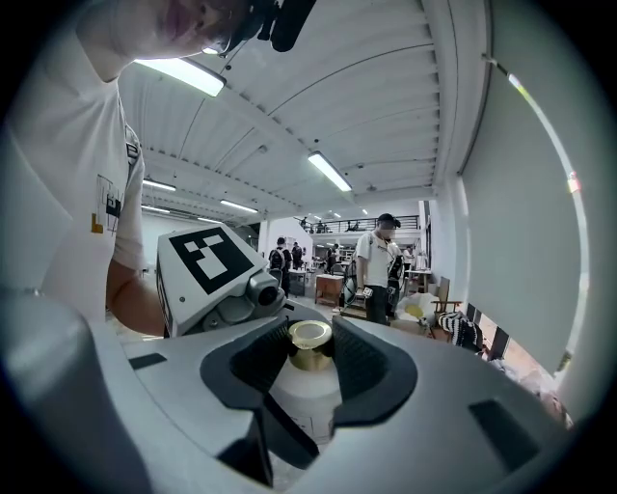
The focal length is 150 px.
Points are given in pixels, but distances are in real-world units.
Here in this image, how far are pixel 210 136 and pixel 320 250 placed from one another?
440.6 centimetres

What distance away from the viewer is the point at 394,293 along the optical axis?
2.295 m

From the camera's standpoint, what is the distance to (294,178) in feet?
9.893

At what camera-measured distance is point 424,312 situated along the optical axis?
6.648ft

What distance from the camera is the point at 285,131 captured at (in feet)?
5.390

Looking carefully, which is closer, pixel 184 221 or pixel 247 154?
pixel 247 154

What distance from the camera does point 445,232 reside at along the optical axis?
201.6 cm

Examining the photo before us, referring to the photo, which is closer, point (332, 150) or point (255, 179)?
point (332, 150)

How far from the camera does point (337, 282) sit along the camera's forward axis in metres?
3.517

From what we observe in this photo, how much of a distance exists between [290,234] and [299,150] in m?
3.421

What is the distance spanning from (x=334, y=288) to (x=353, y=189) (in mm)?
2467

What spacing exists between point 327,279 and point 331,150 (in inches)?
113.31

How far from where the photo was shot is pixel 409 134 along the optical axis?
1.428m

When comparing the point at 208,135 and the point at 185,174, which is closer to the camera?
the point at 208,135

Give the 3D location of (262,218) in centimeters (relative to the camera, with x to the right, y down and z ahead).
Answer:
(-177.7, -95.5, 516.0)

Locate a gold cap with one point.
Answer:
(311,337)

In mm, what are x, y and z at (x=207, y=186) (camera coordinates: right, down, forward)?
(-2762, -1546, 3266)

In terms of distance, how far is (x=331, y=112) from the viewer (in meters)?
1.323
